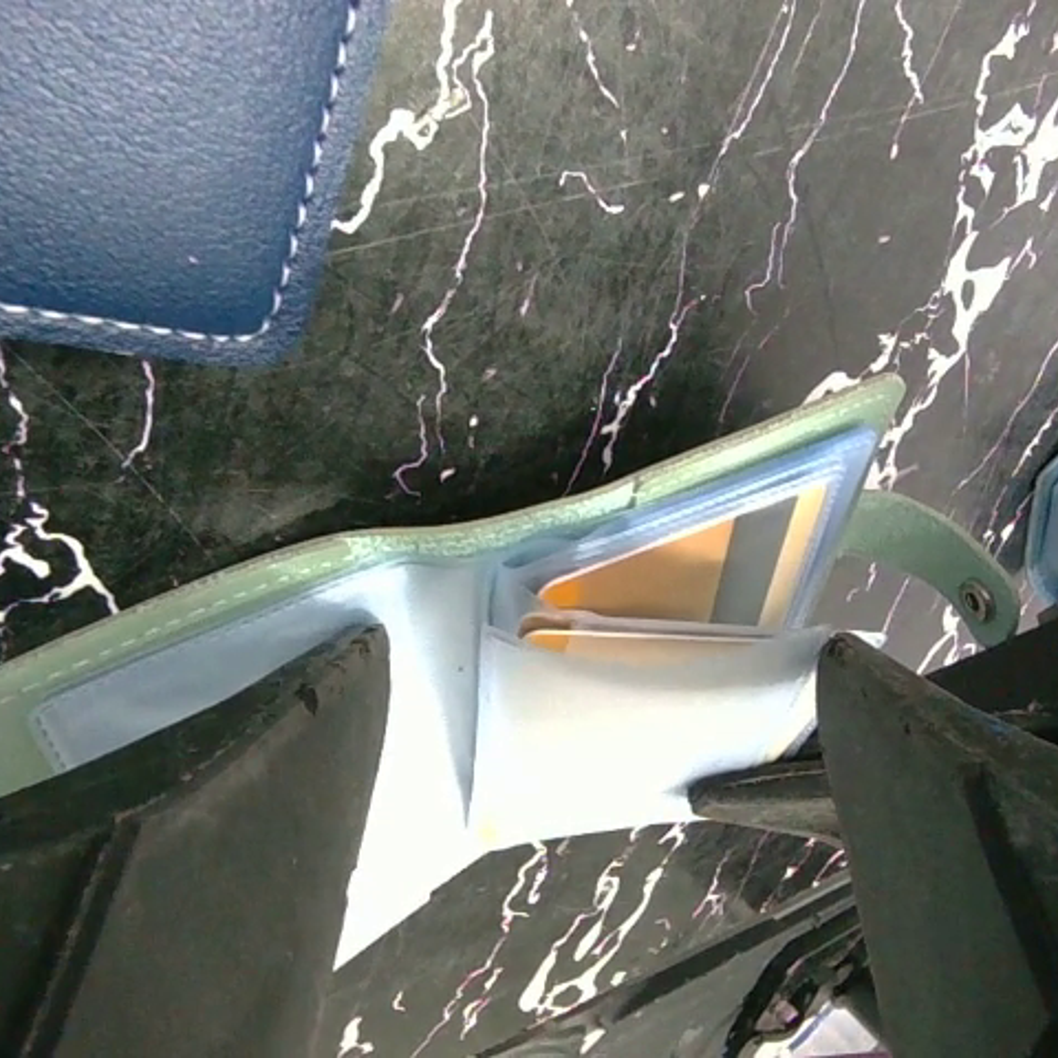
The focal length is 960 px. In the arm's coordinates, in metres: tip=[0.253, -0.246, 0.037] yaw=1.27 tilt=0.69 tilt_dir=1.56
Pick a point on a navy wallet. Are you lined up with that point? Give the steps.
Navy wallet: at (40, 170)
Going straight down, the gripper lands at: (575, 633)
Offset right in the picture: about -0.051 m
Offset up in the picture: about 0.084 m
Picture right, in the arm's axes = (cos(yaw), sin(yaw)) = (cos(1.27), sin(1.27)) = (0.296, 0.955)
Picture up, in the arm's axes = (-sin(yaw), cos(yaw)) = (-0.955, 0.296)
Move = offset right * picture right + offset up * picture up = -0.051 * (0.296, 0.955) + 0.084 * (-0.955, 0.296) = (-0.095, -0.024) m
Target = tip + move = (0.253, -0.246) + (-0.095, -0.024) = (0.158, -0.270) m
Distance to move = sqrt((-0.095)^2 + (-0.024)^2) = 0.098 m
Lined up (within 0.02 m)? 0.098 >= 0.02, so no
